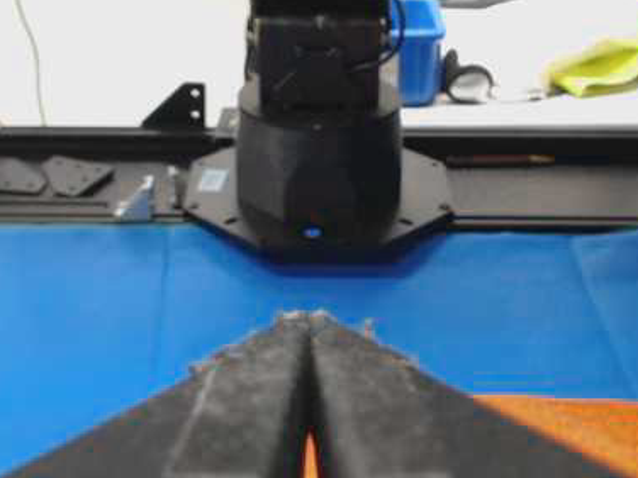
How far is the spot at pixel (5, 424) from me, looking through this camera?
52.6 cm

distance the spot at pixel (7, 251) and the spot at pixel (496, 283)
29.0 cm

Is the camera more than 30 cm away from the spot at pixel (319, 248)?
Yes

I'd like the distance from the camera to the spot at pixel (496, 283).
62.9 cm

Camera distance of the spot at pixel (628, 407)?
52.8 cm

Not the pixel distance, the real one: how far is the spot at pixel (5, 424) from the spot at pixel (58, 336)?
7.3 cm

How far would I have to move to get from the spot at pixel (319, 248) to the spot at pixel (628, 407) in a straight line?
19.6 cm

